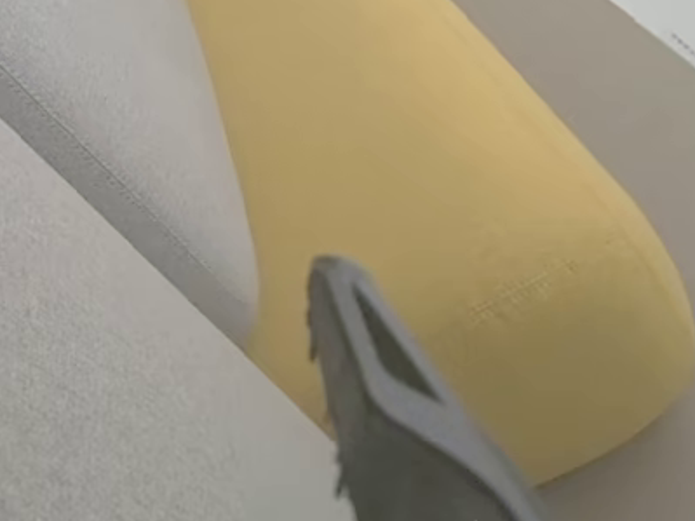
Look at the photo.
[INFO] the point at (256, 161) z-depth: 1082 millimeters
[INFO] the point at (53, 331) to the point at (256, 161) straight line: 748 millimeters
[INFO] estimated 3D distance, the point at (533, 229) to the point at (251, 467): 461 millimeters
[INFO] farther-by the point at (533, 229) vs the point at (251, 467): 380 millimeters
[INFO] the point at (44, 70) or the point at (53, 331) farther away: The point at (44, 70)
